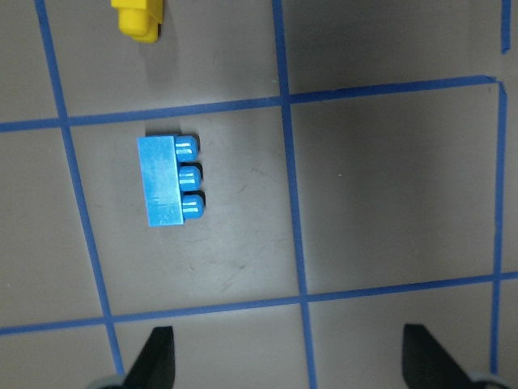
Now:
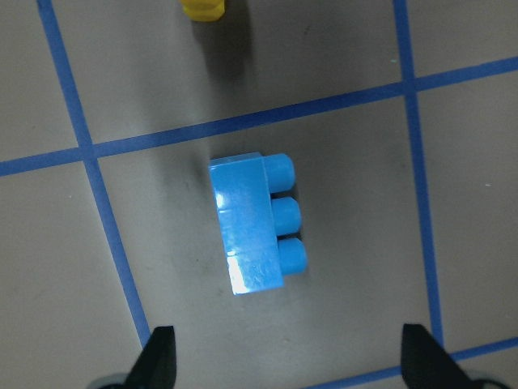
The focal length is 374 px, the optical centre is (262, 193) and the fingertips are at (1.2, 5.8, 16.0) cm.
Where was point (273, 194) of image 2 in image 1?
[181, 162]
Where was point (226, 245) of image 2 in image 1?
[145, 193]
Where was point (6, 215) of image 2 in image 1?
[6, 160]
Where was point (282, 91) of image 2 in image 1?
[196, 94]
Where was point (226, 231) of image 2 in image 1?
[146, 183]
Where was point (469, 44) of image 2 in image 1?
[328, 75]
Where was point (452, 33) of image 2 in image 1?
[316, 66]
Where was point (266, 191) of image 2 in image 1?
[174, 160]
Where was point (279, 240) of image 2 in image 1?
[185, 194]
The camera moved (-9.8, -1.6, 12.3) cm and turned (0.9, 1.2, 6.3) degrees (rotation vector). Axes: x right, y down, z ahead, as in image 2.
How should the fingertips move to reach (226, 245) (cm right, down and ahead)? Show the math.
Match in image 1: (145, 193)
Lens distortion: small
With the camera's turn undone = (145, 193) rotated by (-0.9, -1.2, -6.3) degrees = (137, 212)
Disparity in x = 137 - 226 = -89 px
Pixels from centre = 137 - 262 = -125 px
Depth = (focal length × move right - pixels from centre × move ahead) / disparity = (374 × (-9.8) - (-125) × 12.3) / (-89) = (-3665.2 - (-1537.5)) / (-89) = -2127.7 / (-89) = 23.9 cm
Right of the camera = (x - centre x) × depth / focal length = (226 - 262) × 23.9 / 374 = -2.3 cm
Down from the camera = (y - centre y) × depth / focal length = (245 - 193) × 23.9 / 374 = 3.3 cm
Offset = (right, down, depth) - fingertips = (-2.3, 3.3, 23.9) - (1.2, 5.8, 16.0) = (-3.5, -2.5, 7.9) cm
Would the fingertips close on that exact spot? no
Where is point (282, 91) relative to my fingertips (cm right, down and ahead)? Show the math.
Match in image 1: (196, 94)
Lens distortion: small
With the camera's turn undone = (196, 94) rotated by (-0.9, -1.2, -6.3) degrees = (178, 108)
Disparity in x = 178 - 282 = -104 px
Pixels from centre = 178 - 262 = -84 px
Depth = (focal length × move right - pixels from centre × move ahead) / disparity = (374 × (-9.8) - (-84) × 12.3) / (-104) = (-3665.2 - (-1033.2)) / (-104) = -2632 / (-104) = 25.3 cm
Right of the camera = (x - centre x) × depth / focal length = (282 - 262) × 25.3 / 374 = 1.4 cm
Down from the camera = (y - centre y) × depth / focal length = (91 - 193) × 25.3 / 374 = -6.9 cm
Offset = (right, down, depth) - fingertips = (1.4, -6.9, 25.3) - (1.2, 5.8, 16.0) = (0.2, -12.7, 9.3) cm
Would the fingertips close on that exact spot? no
